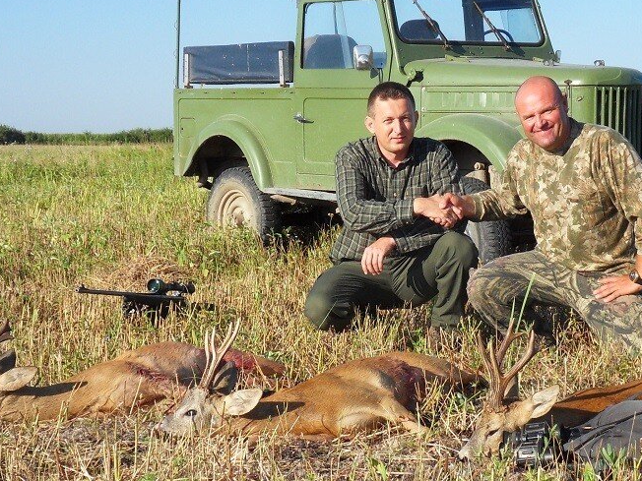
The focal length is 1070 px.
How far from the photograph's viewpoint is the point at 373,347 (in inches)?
216

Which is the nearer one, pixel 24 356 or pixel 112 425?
pixel 112 425

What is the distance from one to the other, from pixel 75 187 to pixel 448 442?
10.5 meters

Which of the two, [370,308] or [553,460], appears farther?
[370,308]

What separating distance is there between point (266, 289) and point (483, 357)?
3215 mm

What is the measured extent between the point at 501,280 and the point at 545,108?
986 millimetres

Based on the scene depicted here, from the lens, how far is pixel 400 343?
571 centimetres

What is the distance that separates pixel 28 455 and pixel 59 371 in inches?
53.7

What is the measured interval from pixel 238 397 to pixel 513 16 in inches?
225

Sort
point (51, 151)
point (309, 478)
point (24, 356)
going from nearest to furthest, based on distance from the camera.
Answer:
point (309, 478) → point (24, 356) → point (51, 151)

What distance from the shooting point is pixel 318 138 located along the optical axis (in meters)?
8.63

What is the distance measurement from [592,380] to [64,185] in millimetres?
10233

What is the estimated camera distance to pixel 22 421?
4.45 metres

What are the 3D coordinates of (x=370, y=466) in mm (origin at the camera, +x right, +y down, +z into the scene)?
(161, 733, 3453)

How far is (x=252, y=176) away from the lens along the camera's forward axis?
30.8 feet

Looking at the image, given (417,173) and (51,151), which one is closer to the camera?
(417,173)

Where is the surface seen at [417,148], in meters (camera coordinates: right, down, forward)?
(0.53, -0.52, 5.96)

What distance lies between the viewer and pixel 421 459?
3643mm

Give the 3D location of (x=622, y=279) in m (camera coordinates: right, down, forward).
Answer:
(1.50, 0.20, 5.29)

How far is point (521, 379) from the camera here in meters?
4.84

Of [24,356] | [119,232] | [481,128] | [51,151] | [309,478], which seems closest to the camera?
[309,478]

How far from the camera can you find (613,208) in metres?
5.39

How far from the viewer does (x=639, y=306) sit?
5.21 m
